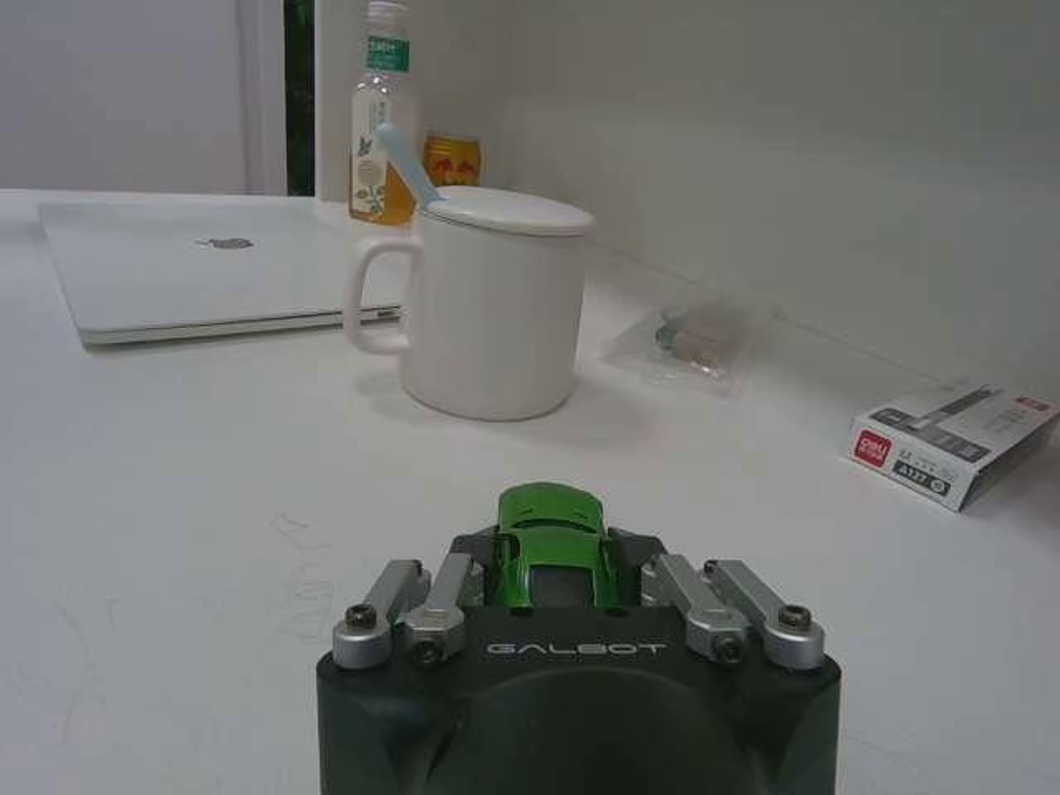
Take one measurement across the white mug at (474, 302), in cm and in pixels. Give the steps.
True span ≈ 10.8 cm
Edge pixels: (348, 288), (578, 314)
Apparent span = √((578 − 348)² + (314 − 288)²) = 231 px
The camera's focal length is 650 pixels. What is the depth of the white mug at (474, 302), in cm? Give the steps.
Depth = focal length × true span ÷ apparent span = 650 × 10.8 ÷ 231 = 30.4 cm
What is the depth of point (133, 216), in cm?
54.3
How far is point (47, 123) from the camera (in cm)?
179.2
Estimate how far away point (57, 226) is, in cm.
48.7
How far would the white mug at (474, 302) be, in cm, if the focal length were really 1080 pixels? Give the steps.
Depth = focal length × true span ÷ apparent span = 1080 × 10.8 ÷ 231 = 50.5 cm
